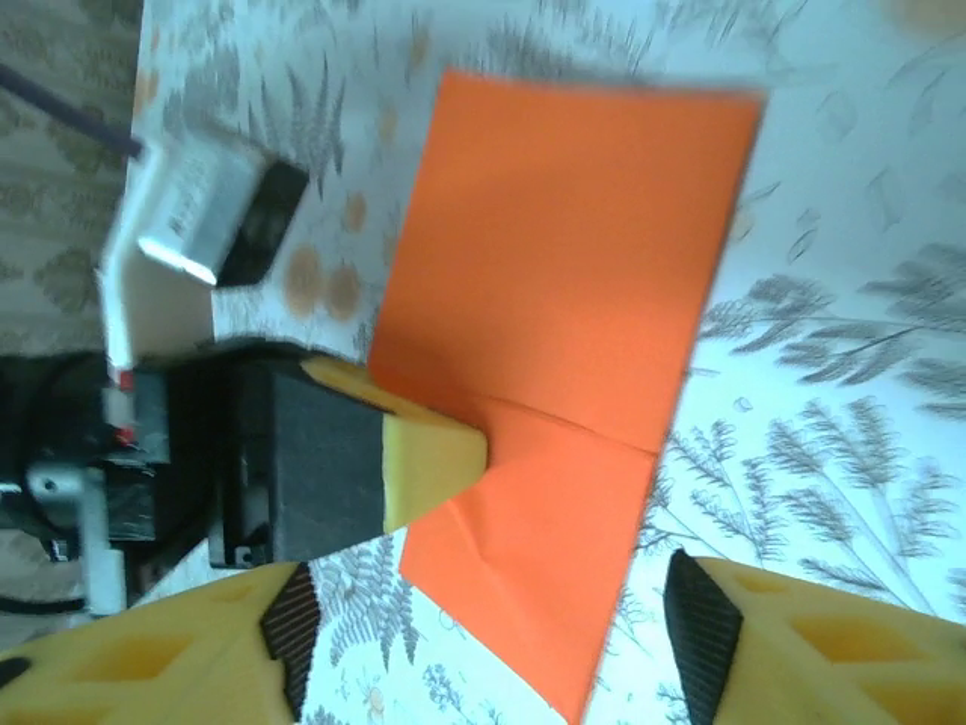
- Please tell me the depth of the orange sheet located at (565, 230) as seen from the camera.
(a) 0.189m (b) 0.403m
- a
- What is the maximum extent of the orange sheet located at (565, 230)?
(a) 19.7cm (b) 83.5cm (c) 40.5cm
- a
